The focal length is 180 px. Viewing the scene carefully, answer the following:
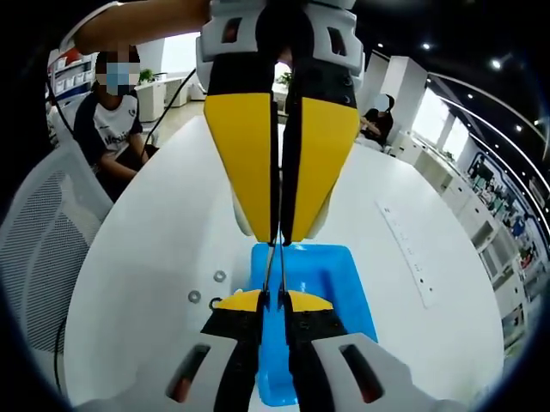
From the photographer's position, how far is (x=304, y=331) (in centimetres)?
6.5

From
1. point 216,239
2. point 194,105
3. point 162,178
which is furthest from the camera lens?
point 194,105

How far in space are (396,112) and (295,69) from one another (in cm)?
440.1

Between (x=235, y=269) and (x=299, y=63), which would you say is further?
(x=235, y=269)

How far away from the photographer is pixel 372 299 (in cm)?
22.0

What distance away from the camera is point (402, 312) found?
205 millimetres

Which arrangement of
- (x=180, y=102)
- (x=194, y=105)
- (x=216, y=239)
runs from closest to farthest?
(x=216, y=239), (x=180, y=102), (x=194, y=105)

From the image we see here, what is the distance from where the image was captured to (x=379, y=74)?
290.4 cm

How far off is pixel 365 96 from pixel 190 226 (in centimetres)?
469.6

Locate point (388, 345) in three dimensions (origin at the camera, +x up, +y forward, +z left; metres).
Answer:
(-0.191, 0.165, -0.155)

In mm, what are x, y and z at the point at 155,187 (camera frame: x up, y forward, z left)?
(43, 294, 236)

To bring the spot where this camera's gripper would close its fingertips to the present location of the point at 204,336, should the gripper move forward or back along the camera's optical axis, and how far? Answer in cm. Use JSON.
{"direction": "back", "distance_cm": 6.9}

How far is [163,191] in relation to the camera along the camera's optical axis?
11.45 inches

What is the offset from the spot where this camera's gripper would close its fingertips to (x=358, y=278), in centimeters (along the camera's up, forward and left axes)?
(-1.7, 5.7, -8.9)

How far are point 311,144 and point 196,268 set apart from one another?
21.4 cm

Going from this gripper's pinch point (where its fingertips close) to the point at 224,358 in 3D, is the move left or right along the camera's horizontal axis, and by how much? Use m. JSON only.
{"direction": "left", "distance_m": 0.022}

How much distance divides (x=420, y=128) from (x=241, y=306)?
5.08m

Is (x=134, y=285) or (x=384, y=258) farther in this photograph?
(x=384, y=258)

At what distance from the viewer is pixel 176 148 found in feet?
1.36

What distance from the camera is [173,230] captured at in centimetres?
23.9

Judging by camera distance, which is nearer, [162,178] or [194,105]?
[162,178]

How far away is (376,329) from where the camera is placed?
0.18 metres

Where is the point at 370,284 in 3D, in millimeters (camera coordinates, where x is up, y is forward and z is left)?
(-117, 241, -147)

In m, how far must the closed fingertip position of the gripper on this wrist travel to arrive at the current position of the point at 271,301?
0.09

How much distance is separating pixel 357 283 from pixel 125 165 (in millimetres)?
970

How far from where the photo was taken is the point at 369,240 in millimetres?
312
